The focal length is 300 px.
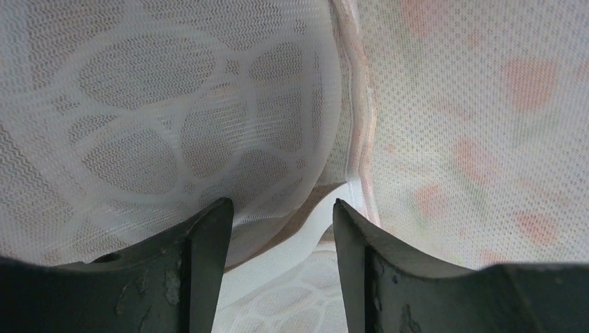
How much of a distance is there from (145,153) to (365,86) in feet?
0.36

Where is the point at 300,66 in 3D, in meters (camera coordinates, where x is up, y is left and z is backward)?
(0.047, -0.003, -0.139)

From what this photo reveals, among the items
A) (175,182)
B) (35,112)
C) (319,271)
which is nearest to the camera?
(35,112)

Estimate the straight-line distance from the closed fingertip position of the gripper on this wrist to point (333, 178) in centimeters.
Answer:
4.2

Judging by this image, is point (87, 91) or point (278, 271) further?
point (278, 271)

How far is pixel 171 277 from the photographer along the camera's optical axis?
0.08 m

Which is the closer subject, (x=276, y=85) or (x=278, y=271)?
(x=276, y=85)

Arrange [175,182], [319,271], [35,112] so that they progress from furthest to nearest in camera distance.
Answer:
[319,271]
[175,182]
[35,112]

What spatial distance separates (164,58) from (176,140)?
0.107 feet

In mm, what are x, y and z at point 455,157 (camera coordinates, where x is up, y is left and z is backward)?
(6, -84, -155)

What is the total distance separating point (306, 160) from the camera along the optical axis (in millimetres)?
163

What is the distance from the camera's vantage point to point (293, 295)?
0.21m

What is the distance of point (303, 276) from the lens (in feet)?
0.66

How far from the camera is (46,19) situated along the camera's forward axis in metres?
0.09

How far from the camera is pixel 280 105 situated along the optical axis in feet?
0.47

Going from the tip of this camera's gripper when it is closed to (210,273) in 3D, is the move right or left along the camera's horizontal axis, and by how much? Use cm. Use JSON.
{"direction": "left", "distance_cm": 2.5}

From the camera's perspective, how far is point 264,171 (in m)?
0.15

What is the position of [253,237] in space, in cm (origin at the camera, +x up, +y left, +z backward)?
(-3.7, 2.1, -16.0)

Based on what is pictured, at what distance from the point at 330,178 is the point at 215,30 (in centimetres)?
9.9

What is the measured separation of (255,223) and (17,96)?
110mm

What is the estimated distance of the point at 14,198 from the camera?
4.21 inches

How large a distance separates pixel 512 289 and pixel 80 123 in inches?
5.08

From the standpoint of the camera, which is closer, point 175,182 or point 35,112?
point 35,112

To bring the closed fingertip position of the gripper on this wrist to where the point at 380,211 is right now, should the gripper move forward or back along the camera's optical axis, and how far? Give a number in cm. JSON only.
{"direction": "forward", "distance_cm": 4.4}

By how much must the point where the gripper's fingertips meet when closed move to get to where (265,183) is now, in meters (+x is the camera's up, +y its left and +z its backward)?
(0.010, 0.009, -0.007)

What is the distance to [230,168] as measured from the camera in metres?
0.14

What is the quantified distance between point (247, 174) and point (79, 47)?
3.24 inches
